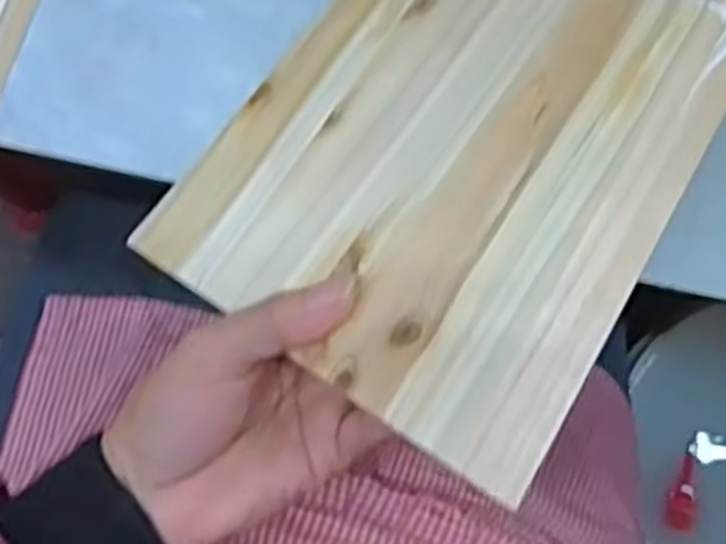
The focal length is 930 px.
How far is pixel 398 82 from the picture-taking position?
1.337 ft

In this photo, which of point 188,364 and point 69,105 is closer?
point 188,364

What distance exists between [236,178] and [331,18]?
0.09 metres

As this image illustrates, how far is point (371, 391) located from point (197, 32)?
243 millimetres

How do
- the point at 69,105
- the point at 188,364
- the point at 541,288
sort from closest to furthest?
the point at 541,288 → the point at 188,364 → the point at 69,105

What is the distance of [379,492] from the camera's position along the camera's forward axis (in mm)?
489

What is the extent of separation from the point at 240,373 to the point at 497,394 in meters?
0.10

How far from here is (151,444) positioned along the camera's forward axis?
1.216 feet

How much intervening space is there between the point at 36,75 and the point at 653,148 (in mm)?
321

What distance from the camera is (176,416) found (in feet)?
1.22

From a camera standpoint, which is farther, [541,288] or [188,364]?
[188,364]

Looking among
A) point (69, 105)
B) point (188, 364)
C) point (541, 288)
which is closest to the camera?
point (541, 288)

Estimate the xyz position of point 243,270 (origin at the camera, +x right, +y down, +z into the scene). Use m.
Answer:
(-0.048, -0.002, 0.401)

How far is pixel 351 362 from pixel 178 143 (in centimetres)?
18.5

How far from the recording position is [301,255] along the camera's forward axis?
1.280ft

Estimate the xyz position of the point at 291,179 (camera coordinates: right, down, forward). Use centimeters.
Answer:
(-3.0, -4.1, 41.2)

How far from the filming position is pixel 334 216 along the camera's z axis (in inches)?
15.35

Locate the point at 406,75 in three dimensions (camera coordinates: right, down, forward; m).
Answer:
(0.019, -0.088, 0.408)

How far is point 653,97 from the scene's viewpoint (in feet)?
1.10

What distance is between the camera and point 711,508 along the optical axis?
0.78 m

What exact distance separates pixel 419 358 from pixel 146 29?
25.8 cm

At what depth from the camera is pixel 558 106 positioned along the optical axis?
14.00 inches
